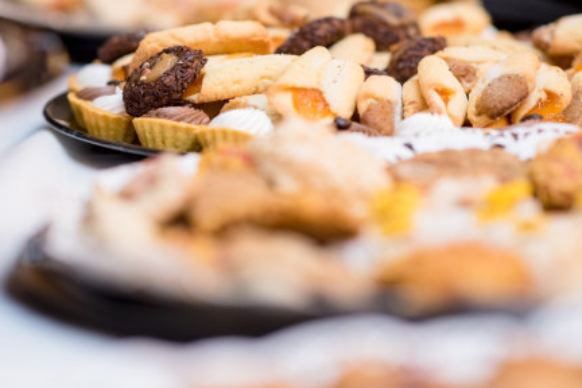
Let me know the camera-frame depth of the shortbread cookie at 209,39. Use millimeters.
~782 mm
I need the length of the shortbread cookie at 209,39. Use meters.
~0.065 m
